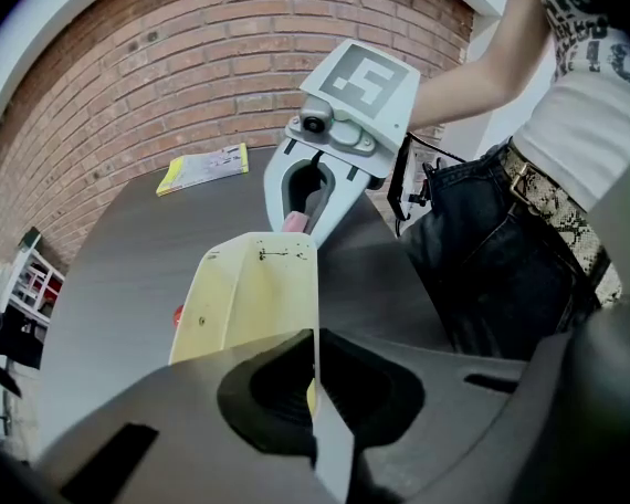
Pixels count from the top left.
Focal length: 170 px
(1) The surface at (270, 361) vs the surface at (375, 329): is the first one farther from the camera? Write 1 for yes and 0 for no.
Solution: 0
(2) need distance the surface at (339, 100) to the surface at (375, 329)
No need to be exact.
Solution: 23 centimeters
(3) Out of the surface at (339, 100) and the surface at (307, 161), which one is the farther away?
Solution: The surface at (307, 161)
